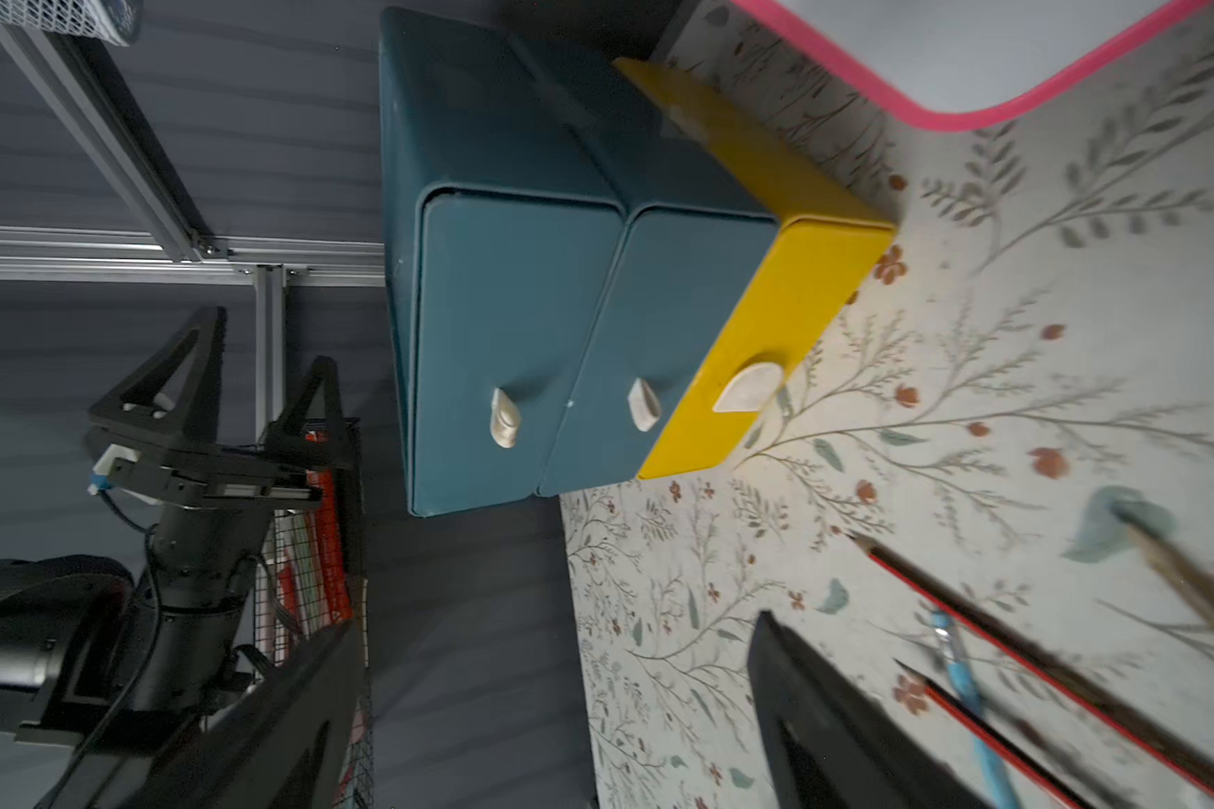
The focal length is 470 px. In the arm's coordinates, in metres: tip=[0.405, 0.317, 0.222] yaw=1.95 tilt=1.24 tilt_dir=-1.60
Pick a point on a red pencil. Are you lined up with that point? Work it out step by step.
Red pencil: at (1068, 682)
Where the gripper would land if lowered vertically: (1109, 522)
Gap right in the picture ≈ -0.007 m
Gap up in the picture ≈ -0.061 m
Picture right, in the arm's axes = (cos(yaw), sin(yaw)) = (cos(1.95), sin(1.95)) = (-0.370, 0.929)
Picture up, in the arm's axes = (-sin(yaw), cos(yaw)) = (-0.929, -0.370)
Move = gap right × picture right + gap up × picture up = -0.007 × (-0.370, 0.929) + (-0.061) × (-0.929, -0.370) = (0.059, 0.016) m
Target = tip + move = (0.405, 0.317) + (0.059, 0.016) = (0.464, 0.333) m
Distance to move = √(0.059² + 0.016²) = 0.061 m
Lined up (within 0.02 m)? 0.061 ≥ 0.02, so no
